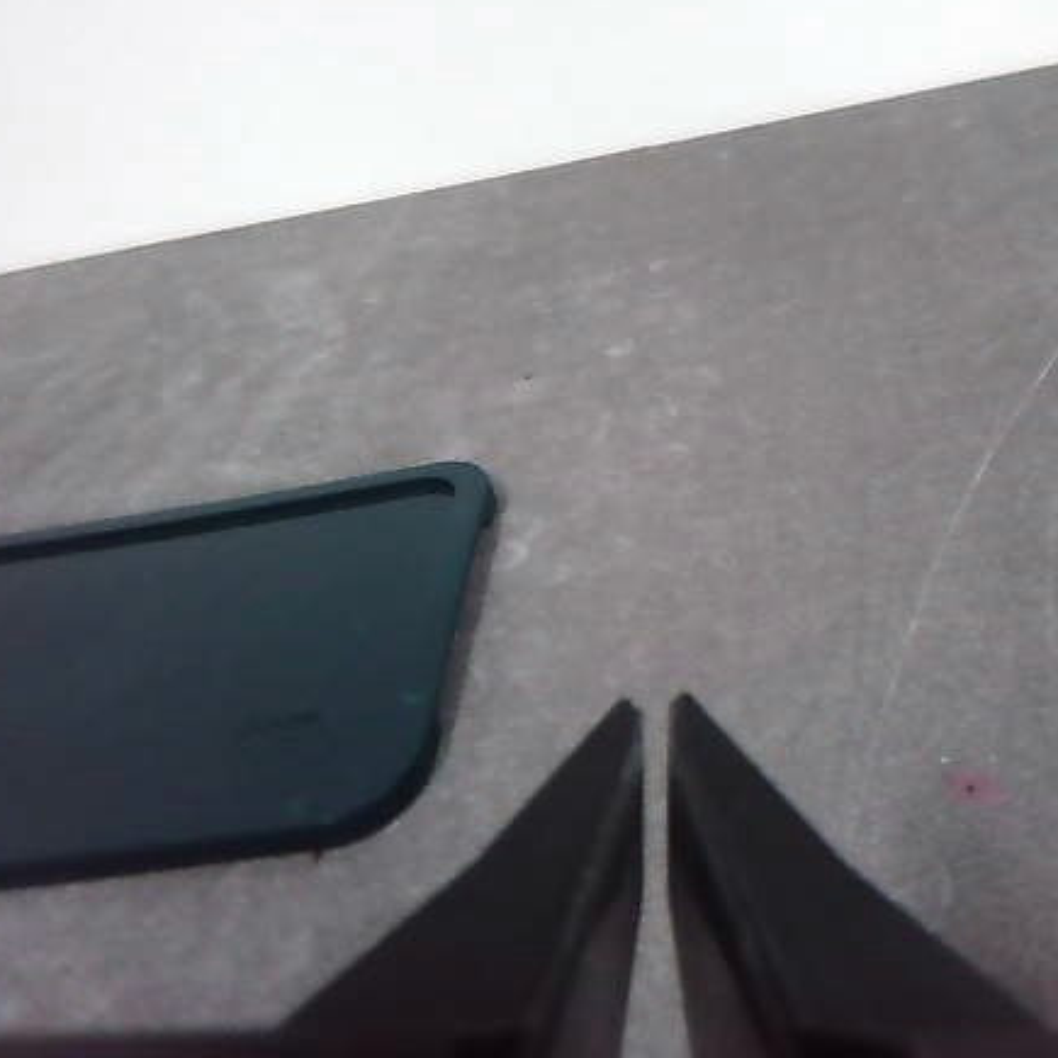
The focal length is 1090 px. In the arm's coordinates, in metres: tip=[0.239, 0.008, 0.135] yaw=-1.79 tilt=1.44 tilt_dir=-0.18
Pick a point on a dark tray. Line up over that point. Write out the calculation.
Dark tray: at (147, 679)
Spot straight below the gripper: below the image
Error right in the image: about -0.186 m
Error up in the image: about 0.172 m
Image right, in the arm's axes = (cos(yaw), sin(yaw)) = (cos(-1.79), sin(-1.79)) = (-0.217, -0.976)
Image up, in the arm's axes = (-sin(yaw), cos(yaw)) = (0.976, -0.217)
Move = error right * image right + error up * image up = -0.186 * (-0.217, -0.976) + 0.172 * (0.976, -0.217) = (0.208, 0.144) m
Target = tip + move = (0.239, 0.008) + (0.208, 0.144) = (0.447, 0.152) m
Length of the move = sqrt(0.208^2 + 0.144^2) = 0.253 m
Lined up to begin with (within 0.02 m)? 0.253 >= 0.02, so no
